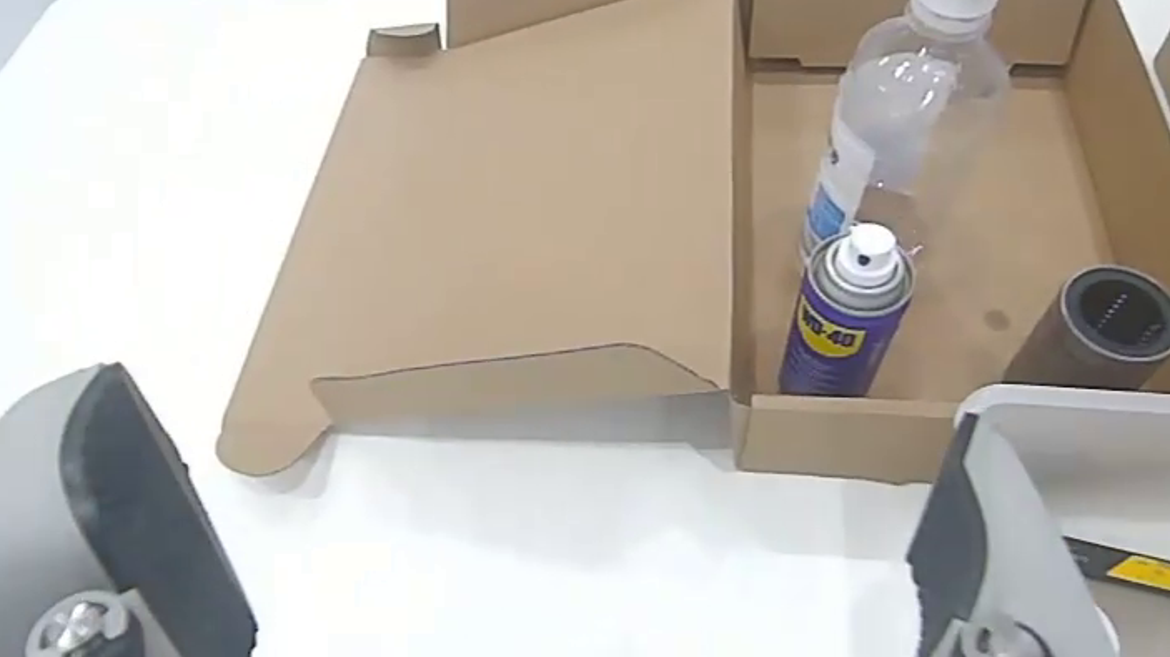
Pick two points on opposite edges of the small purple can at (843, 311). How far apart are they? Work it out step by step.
Actual span ≈ 4.0 cm
Endpoints: (800, 301), (897, 325)
Apparent span = √((897 - 800)² + (325 - 301)²) = 100 px
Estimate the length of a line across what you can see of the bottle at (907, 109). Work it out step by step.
Actual span ≈ 6.3 cm
Endpoints: (842, 77), (979, 145)
Apparent span = √((979 - 842)² + (145 - 77)²) = 153 px
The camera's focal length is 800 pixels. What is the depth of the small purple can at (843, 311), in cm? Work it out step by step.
Distance from the camera = focal length · actual span / apparent span = 800 · 4.0 / 100 = 32.0 cm
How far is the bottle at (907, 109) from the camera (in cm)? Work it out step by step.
Distance from the camera = focal length · actual span / apparent span = 800 · 6.3 / 153 = 32.9 cm
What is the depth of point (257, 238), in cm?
50.4
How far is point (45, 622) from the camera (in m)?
0.084
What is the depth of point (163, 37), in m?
0.636
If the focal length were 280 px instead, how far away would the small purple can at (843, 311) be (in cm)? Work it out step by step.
Distance from the camera = focal length · actual span / apparent span = 280 · 4.0 / 100 = 11.2 cm
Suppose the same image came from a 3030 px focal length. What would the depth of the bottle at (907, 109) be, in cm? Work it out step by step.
Distance from the camera = focal length · actual span / apparent span = 3030 · 6.3 / 153 = 124.8 cm
